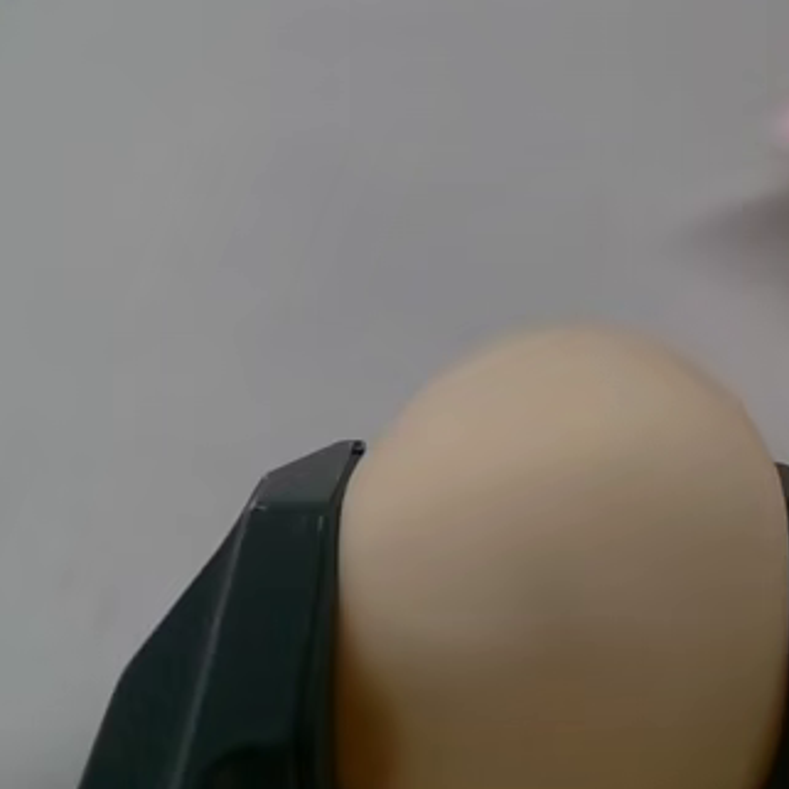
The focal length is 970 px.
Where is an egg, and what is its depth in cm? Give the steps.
Position in the image: (561, 657)
Edges: (337, 639), (787, 639)
Apparent size = 787 - 337 = 450 px
Real size ≈ 3.2 cm
Distance from the camera = focal length · real size / apparent size = 970 · 3.2 / 450 = 6.9 cm
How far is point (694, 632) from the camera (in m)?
0.067
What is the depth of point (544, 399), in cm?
7.2
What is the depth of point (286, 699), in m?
0.061
